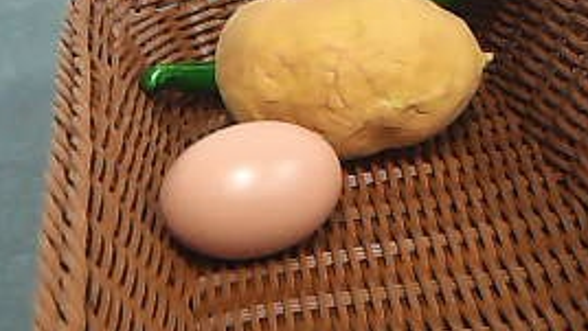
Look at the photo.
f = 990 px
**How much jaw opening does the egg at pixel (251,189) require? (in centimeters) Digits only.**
5.9

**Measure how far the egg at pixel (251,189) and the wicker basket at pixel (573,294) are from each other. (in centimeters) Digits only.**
9.9

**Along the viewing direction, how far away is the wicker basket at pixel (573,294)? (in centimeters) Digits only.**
29.1

